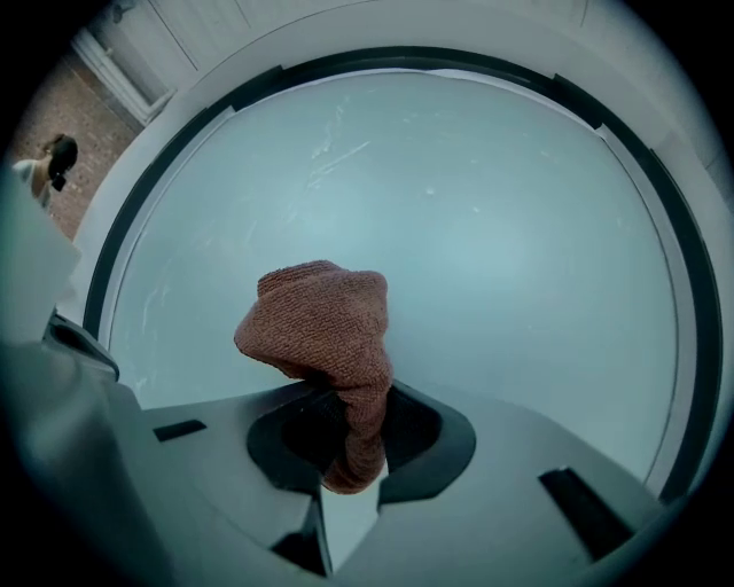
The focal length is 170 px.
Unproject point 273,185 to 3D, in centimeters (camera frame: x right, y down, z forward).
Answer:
(-12.8, -14.5, 20.0)

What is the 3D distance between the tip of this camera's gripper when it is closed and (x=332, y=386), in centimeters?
3.7

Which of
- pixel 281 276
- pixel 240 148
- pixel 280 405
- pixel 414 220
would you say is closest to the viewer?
pixel 280 405

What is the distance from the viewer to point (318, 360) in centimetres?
6.4

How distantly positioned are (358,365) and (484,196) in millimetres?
191

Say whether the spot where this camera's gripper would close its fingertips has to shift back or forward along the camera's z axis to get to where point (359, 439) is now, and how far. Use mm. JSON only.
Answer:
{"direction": "back", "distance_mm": 26}

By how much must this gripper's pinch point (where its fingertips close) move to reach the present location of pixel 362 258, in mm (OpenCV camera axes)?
(4, -80, 38)

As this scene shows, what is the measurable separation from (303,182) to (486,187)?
0.212m

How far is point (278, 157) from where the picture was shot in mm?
223

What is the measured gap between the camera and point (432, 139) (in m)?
0.178

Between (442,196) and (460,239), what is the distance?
0.166ft

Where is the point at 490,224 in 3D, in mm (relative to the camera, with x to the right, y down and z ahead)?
(114, -61, 134)

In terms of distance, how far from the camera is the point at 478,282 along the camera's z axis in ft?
0.403

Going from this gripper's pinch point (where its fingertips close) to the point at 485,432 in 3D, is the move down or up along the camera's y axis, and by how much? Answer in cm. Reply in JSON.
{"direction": "down", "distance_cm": 5.2}

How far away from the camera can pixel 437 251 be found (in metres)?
0.135

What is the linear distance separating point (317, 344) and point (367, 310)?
0.091ft

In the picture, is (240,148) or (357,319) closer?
(357,319)

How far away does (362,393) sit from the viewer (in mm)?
72

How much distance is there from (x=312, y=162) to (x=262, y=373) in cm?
25.8

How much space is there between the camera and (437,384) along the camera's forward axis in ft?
0.356

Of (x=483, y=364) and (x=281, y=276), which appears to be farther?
(x=483, y=364)

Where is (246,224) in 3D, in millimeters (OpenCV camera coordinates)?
(-154, -85, 187)

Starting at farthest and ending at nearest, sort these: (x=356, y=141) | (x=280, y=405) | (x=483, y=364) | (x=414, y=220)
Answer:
1. (x=356, y=141)
2. (x=414, y=220)
3. (x=483, y=364)
4. (x=280, y=405)

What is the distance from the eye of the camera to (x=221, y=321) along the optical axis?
15.3 cm

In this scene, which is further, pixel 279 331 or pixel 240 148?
pixel 240 148

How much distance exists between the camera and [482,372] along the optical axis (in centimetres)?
10.5

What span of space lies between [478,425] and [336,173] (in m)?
0.280
